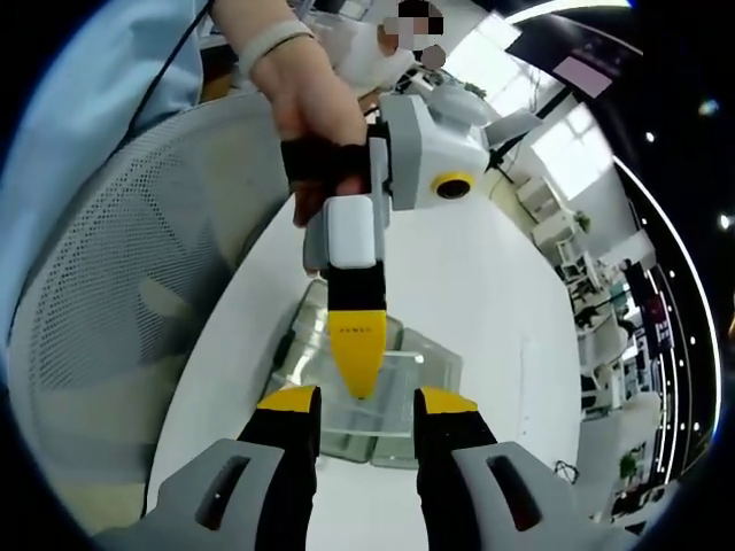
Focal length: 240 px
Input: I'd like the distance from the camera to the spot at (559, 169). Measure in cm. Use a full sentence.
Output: Along the camera's viewing axis, the spot at (559, 169) is 319.5 cm out.
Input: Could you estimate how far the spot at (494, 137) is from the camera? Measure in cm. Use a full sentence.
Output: The distance from the camera to the spot at (494, 137) is 67.1 cm.
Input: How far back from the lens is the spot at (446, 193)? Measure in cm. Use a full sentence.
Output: The picture puts the spot at (446, 193) at a depth of 14.4 cm.
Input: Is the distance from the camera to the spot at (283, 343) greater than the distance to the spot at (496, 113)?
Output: no
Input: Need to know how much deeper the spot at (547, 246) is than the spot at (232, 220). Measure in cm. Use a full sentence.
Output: The depth offset of the spot at (547, 246) relative to the spot at (232, 220) is 264.5 cm.
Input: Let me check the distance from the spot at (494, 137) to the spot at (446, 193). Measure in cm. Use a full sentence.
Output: Taking depth into account, the spot at (494, 137) and the spot at (446, 193) are 80.5 cm apart.
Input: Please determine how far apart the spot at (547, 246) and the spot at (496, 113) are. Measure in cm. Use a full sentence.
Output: As the crow flies, the spot at (547, 246) to the spot at (496, 113) is 250.6 cm.
